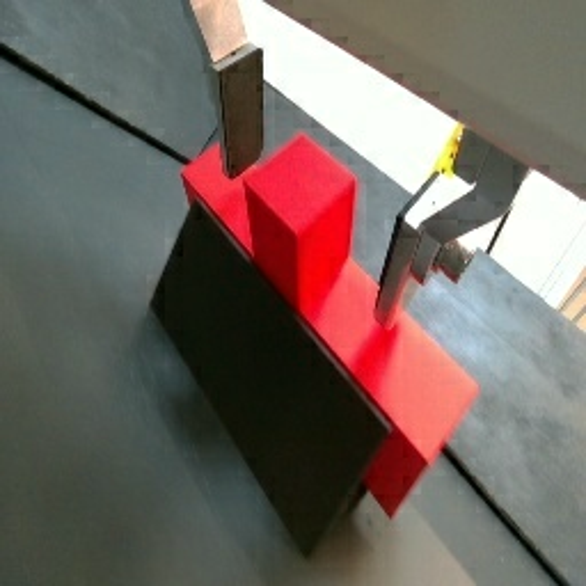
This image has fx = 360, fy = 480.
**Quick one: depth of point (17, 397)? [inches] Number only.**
4.1

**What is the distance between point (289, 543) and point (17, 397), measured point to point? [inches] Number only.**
3.8

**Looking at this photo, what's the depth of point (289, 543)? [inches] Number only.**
5.1

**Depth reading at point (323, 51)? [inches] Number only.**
25.7

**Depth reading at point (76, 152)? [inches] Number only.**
10.7

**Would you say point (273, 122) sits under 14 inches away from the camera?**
no

